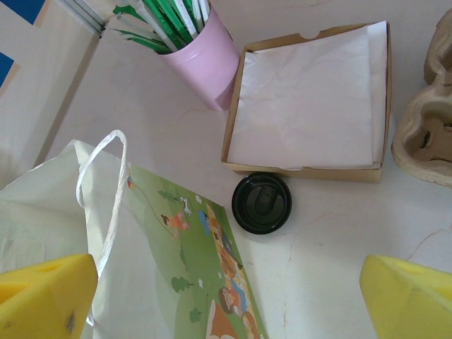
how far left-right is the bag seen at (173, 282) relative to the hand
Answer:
left by 0.046 m
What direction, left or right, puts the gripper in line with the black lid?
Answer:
right
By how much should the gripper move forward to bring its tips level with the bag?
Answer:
0.099 m
